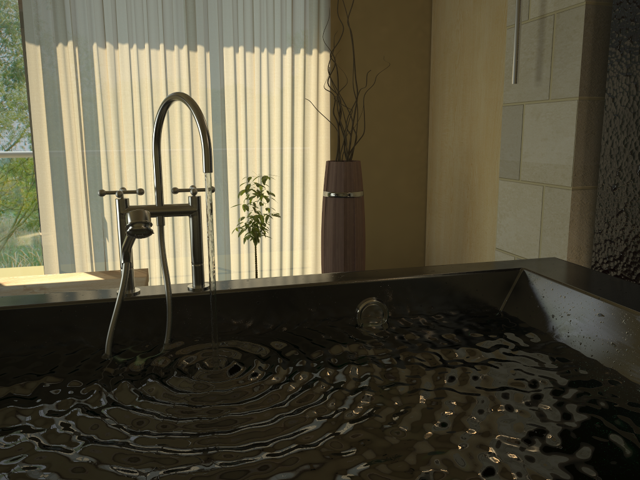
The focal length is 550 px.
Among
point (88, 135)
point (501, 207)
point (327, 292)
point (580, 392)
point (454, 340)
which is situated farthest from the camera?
point (88, 135)

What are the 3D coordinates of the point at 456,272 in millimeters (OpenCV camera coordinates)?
(368, 109, 1491)

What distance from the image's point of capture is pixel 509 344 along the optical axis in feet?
4.22

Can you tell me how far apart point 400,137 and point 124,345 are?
2.78 meters

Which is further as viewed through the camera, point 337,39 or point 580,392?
point 337,39

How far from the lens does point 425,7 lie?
11.9 feet

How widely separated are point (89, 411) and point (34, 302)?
38cm

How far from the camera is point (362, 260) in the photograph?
297 cm

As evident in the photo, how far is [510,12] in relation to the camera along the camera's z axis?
224 cm

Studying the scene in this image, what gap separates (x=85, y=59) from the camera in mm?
3135

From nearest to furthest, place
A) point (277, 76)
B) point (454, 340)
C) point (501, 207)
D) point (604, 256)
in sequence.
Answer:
point (454, 340), point (604, 256), point (501, 207), point (277, 76)

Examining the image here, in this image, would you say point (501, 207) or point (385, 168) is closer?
point (501, 207)

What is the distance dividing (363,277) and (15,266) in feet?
9.21

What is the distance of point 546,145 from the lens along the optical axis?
207 cm

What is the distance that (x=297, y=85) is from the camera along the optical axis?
3.45m

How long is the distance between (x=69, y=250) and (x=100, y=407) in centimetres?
254

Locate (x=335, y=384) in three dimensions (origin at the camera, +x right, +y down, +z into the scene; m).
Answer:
(0.03, 0.30, 1.10)

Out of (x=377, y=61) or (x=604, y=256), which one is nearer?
(x=604, y=256)

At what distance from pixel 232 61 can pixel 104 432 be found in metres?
2.78

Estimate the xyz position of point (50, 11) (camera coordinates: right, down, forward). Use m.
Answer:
(-1.48, -1.21, 3.05)

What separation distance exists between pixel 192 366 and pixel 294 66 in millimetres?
2601

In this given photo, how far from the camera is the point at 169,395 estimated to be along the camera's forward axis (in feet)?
3.43

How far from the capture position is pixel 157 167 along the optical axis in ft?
4.20
